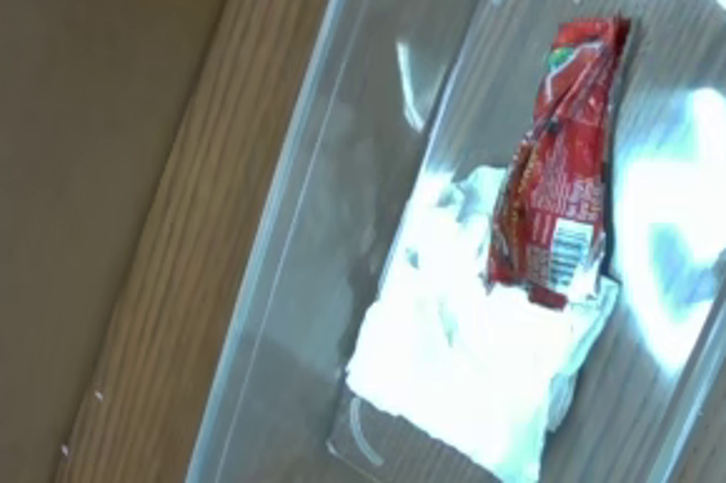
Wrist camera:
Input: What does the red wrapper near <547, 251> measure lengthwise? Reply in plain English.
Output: Based on the photo, the length of the red wrapper near <547, 251> is estimated at 0.129 meters.
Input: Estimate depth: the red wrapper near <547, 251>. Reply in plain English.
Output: The red wrapper near <547, 251> appears at a camera distance of 0.357 meters.
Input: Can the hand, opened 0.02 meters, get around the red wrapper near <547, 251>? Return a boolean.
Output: false
